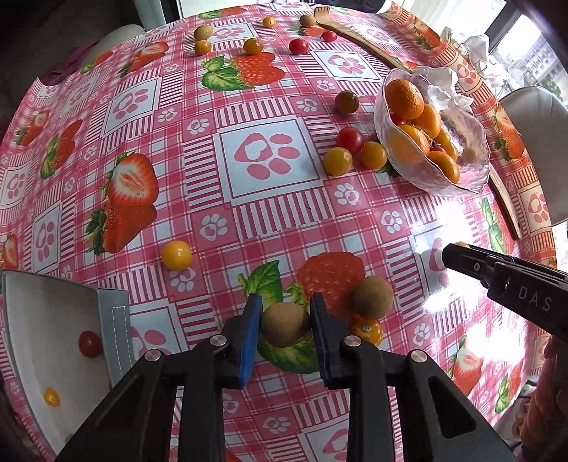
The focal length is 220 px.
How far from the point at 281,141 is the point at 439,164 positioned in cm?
13.1

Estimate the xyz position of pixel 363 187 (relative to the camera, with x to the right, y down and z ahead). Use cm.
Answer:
(6.1, -4.3, 16.0)

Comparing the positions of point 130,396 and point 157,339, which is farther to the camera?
point 157,339

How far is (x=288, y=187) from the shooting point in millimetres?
154

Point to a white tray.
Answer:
(43,320)

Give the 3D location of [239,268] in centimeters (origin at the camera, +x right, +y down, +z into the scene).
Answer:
(-3.0, 1.7, 14.0)

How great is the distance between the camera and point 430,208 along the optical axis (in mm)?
164

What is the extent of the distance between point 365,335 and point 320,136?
6.06 inches

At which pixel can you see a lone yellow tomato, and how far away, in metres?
(176, 255), 0.124 metres

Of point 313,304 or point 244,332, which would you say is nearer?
point 244,332

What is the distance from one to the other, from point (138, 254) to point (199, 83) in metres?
0.178

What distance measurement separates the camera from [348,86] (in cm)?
18.5

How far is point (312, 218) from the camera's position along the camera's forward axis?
152 millimetres

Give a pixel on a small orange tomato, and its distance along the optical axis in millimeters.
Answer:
[367, 331], 123 millimeters

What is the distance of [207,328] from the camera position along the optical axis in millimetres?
131

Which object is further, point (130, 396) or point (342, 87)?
point (342, 87)

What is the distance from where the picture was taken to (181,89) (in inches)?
6.59

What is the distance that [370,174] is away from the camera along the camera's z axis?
0.536 ft

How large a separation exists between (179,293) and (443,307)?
211 millimetres

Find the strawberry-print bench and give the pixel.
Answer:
(273,156)

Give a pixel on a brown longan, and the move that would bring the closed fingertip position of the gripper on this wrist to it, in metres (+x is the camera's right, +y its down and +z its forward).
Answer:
(285,324), offset (0.000, 0.005, -0.030)

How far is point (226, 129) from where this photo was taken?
160 mm
